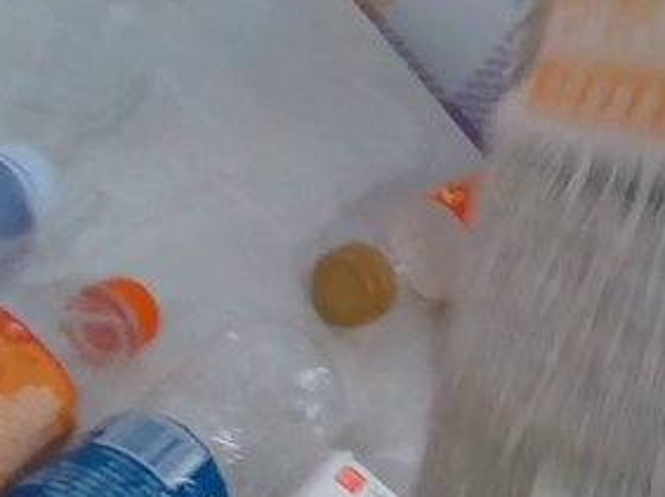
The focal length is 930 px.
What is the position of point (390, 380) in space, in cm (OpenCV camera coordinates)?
(2.9, 6.6, 46.2)

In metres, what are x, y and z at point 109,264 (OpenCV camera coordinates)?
(-0.094, 0.008, 0.415)

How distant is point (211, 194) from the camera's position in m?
0.480

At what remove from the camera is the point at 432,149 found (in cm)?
63.2

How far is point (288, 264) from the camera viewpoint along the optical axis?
478 mm

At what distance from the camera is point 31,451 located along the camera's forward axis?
0.293 m

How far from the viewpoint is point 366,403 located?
1.453 ft

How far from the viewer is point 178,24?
1.838ft

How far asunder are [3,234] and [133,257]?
69 millimetres

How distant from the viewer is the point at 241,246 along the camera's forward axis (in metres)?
0.468

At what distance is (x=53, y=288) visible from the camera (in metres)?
0.390

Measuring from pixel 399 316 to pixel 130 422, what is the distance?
0.226 metres

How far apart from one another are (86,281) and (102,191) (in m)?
0.055

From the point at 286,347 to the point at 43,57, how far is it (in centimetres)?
21.0

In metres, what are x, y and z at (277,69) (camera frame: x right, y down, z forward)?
(-0.032, -0.109, 0.589)

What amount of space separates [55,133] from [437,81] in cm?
36.1

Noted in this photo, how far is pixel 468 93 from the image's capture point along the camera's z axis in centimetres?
72.1
